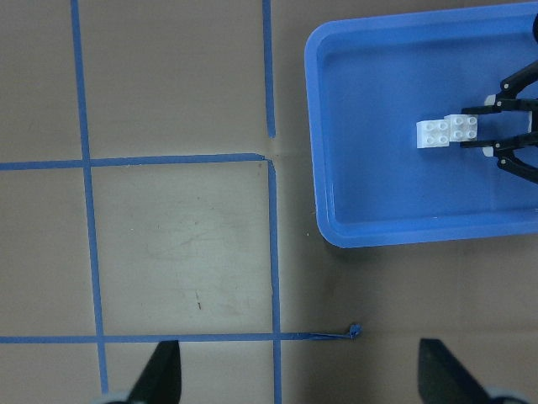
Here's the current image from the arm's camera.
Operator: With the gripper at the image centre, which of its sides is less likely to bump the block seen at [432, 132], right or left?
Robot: left
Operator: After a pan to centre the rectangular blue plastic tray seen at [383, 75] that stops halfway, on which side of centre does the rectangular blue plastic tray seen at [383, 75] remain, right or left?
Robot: right
